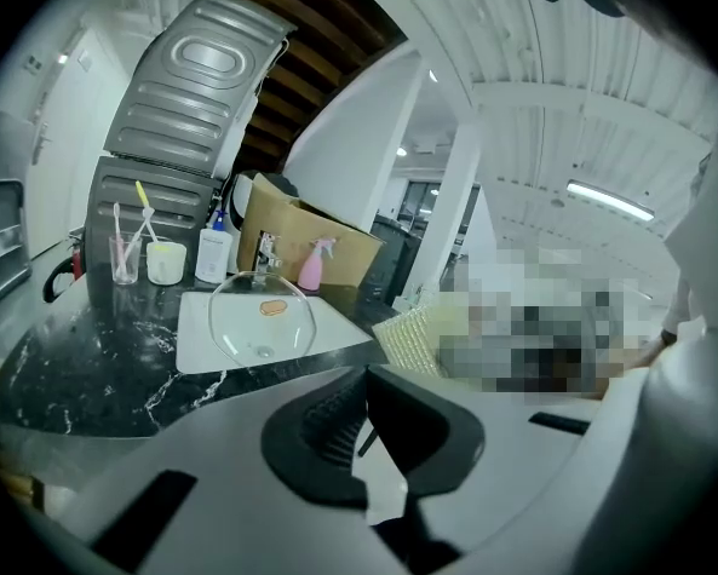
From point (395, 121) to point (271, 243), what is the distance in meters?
1.169

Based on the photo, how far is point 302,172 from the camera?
1.723 m

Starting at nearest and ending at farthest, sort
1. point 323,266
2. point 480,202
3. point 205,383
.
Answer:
point 205,383 → point 323,266 → point 480,202

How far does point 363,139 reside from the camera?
1.119 metres

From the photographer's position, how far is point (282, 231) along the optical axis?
58.4cm

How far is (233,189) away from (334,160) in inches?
34.78

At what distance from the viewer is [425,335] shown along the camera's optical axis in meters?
0.156

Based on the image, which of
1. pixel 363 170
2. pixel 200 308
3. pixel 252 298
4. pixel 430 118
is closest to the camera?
pixel 200 308

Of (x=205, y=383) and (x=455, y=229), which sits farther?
(x=455, y=229)

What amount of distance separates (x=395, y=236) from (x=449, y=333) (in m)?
1.489

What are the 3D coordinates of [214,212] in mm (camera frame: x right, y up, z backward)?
(-624, 316, -633)

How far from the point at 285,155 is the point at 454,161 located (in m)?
2.024

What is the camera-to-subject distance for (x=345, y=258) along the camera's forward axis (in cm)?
81.5

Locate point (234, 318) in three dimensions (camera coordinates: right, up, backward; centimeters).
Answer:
(-32.0, -8.4, -41.8)

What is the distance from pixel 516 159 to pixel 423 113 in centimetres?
148.9

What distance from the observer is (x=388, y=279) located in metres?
1.711

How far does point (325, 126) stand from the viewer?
1.510m

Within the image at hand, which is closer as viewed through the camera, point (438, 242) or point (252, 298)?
point (252, 298)

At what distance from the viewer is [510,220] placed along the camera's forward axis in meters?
3.455

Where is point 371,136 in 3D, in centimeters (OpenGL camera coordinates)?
(8.5, 108.9, -107.3)

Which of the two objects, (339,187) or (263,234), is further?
(339,187)

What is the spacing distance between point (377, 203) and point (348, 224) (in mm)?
468

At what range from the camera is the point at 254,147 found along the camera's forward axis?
5.359 ft
